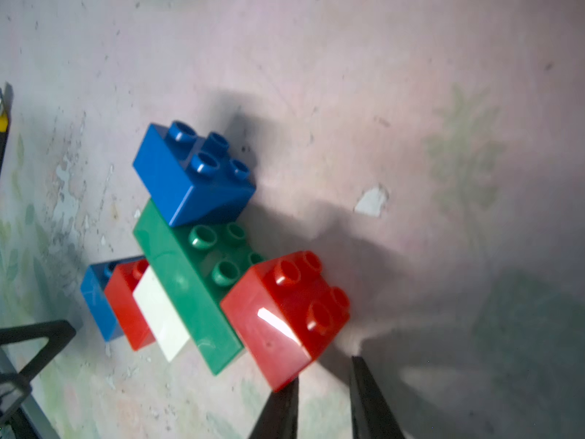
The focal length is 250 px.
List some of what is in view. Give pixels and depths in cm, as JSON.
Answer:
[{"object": "white brick", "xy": [161, 315], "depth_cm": 10.6}, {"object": "blue brick", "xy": [191, 175], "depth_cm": 9.0}, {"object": "green brick", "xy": [188, 292], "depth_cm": 9.1}, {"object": "red brick", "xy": [286, 315], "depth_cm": 6.9}]

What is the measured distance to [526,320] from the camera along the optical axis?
0.07 metres

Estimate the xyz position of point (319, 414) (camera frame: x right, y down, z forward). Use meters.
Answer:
(0.012, 0.079, 0.105)

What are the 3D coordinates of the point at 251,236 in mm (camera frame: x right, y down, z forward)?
(-18, 8, 118)

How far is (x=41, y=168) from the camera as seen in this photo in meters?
0.24

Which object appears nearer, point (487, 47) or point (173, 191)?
point (487, 47)

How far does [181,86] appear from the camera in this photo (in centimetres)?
13.7

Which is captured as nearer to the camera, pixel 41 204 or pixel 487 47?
pixel 487 47

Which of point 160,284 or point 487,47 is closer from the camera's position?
point 487,47

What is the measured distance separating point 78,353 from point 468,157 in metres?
0.31

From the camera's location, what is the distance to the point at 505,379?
69 mm

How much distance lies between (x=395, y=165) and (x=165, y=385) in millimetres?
183

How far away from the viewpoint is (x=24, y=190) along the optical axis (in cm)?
26.2

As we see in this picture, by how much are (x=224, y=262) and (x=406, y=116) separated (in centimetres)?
7.9

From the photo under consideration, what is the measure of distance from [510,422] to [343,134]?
4.07 inches

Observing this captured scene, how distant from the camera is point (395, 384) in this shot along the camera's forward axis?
0.09 meters

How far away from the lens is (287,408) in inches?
2.75

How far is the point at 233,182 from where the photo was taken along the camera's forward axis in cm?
10.4
